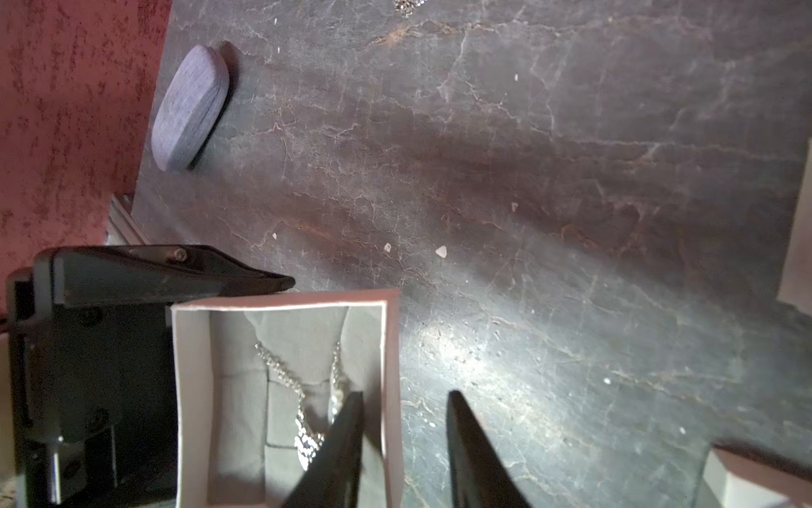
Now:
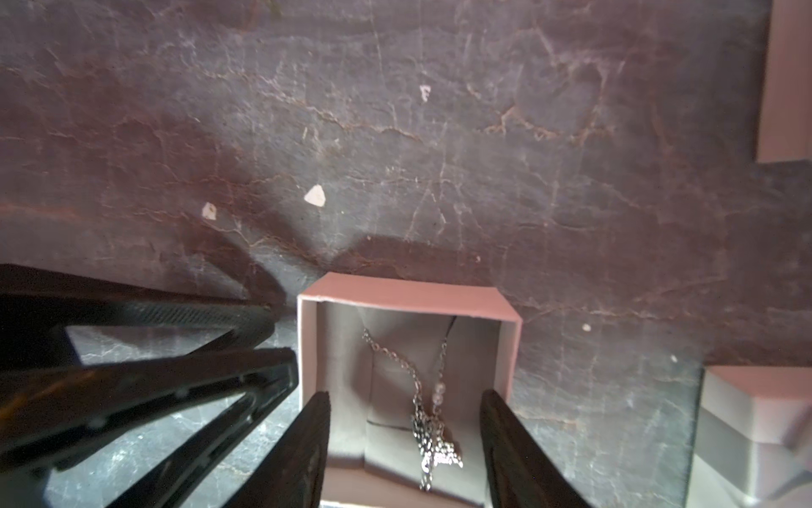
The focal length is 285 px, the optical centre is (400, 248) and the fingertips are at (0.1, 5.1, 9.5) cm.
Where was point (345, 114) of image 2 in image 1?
[466, 211]
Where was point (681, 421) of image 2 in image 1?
[684, 483]
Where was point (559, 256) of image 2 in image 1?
[591, 325]
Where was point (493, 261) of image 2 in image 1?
[542, 316]
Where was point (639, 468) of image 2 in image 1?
[640, 504]
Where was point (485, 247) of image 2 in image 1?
[538, 305]
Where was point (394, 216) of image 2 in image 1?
[483, 272]
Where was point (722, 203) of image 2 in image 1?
[741, 323]
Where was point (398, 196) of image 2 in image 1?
[488, 261]
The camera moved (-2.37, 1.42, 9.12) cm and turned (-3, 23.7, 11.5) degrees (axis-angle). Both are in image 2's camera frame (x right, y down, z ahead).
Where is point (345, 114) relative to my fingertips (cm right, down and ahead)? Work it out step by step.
Same point in image 1: (466, 211)
Lens distortion: small
Corrected for the turn = (466, 211) rotated by (3, -23.7, -11.5) degrees = (337, 195)
Shift in y = 195 - 114 = 81 px
Pixels from centre = 195 - 248 = -53 px
Depth = (focal length × move down - pixels from centre × move ahead) / shift = (285 × 1.42 - (-53) × 9.12) / 81 = (404.7 - (-483.36)) / 81 = 888.06 / 81 = 11.0 cm
Right of the camera ≈ -2.1 cm
Down from the camera ≈ -4.8 cm
Offset = (right, down, depth) - fingertips = (-2.1, -4.8, 11.0) - (0.1, 5.1, 9.5) = (-2.2, -9.9, 1.5) cm
Between the fingers? no
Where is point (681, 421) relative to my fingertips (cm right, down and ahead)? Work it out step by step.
Same point in image 1: (684, 483)
Lens distortion: small
Corrected for the turn = (684, 483) rotated by (3, -23.7, -11.5) degrees = (532, 370)
Shift in x = 532 - 681 = -149 px
Pixels from centre = 532 - 400 = 132 px
Depth = (focal length × move right - pixels from centre × move ahead) / shift = (285 × (-2.37) - 132 × 9.12) / (-149) = (-675.45 - 1203.84) / (-149) = -1879.29 / (-149) = 12.6 cm
Right of the camera ≈ 12.5 cm
Down from the camera ≈ 7.2 cm
Offset = (right, down, depth) - fingertips = (12.5, 7.2, 12.6) - (0.1, 5.1, 9.5) = (12.4, 2.1, 3.1) cm
Between the fingers? no
